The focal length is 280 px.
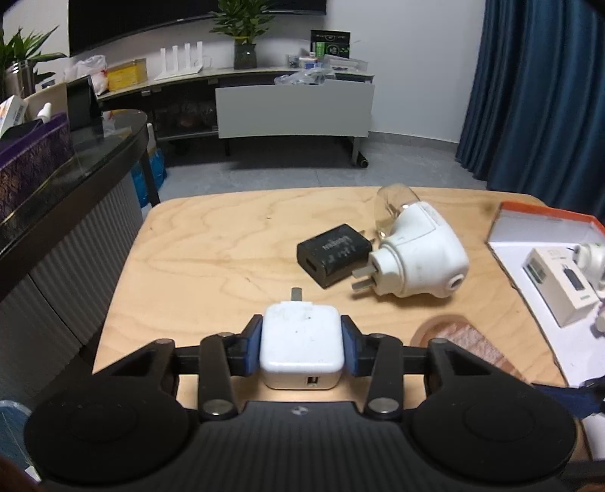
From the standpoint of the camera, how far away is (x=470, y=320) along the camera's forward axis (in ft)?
0.590

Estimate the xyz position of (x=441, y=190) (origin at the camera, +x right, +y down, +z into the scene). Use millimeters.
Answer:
(180, -87, 324)

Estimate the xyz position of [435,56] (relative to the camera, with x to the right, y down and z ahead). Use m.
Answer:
(0.762, -1.155, 1.167)

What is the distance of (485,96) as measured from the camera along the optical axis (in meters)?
1.119

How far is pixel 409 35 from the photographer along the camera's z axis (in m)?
1.091

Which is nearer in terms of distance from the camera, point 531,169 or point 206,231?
point 206,231

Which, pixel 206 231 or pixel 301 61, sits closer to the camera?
pixel 206 231

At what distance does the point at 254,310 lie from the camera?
18.4cm

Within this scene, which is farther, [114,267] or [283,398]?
[114,267]

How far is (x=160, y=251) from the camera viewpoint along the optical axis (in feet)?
0.737

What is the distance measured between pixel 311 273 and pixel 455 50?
1770mm

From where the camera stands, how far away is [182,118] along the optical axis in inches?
42.83

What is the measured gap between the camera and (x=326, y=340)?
0.427 feet

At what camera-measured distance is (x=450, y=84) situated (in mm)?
1285

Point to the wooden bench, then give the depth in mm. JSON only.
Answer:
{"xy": [212, 246], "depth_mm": 231}

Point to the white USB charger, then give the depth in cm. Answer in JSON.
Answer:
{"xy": [301, 343], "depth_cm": 12.9}

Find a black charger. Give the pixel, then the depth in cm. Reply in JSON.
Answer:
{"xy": [333, 254], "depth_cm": 19.5}

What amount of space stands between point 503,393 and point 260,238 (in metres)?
0.213

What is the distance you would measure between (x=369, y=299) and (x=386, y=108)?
1594mm

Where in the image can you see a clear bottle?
(391, 206)

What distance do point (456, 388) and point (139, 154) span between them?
1.346 ft
